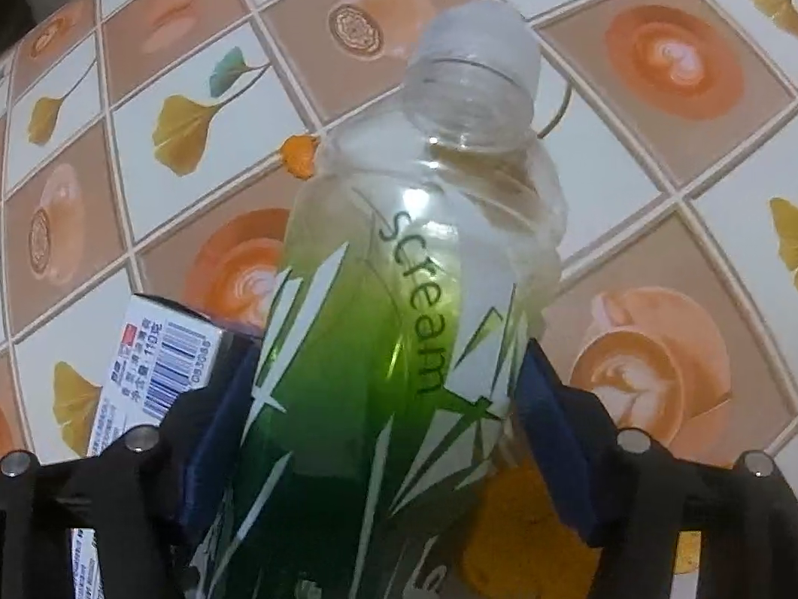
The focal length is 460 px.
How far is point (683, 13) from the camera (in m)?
0.163
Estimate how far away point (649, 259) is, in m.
0.136
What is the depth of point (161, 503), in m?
0.061
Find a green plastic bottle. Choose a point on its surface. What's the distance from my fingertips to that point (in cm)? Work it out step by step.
Where the fingertips would meet: at (379, 354), depth: about 13.1 cm
Green plastic bottle: at (420, 263), depth: about 8.8 cm
Forward = object depth - fingertip depth = 8.8 - 13.1 = -4.3 cm
Right of the fingertips: about 0.8 cm
Down from the fingertips: about -2.9 cm
Total distance = sqrt(forward^2 + right^2 + down^2) = sqrt((-4.3)^2 + 0.8^2 + (-2.9)^2) = 5.2 cm
